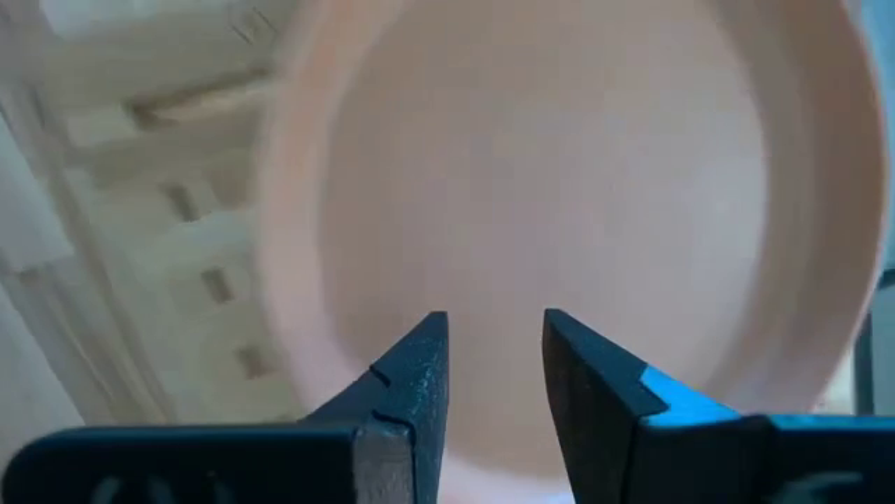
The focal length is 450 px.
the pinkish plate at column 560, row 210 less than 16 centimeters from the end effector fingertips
yes
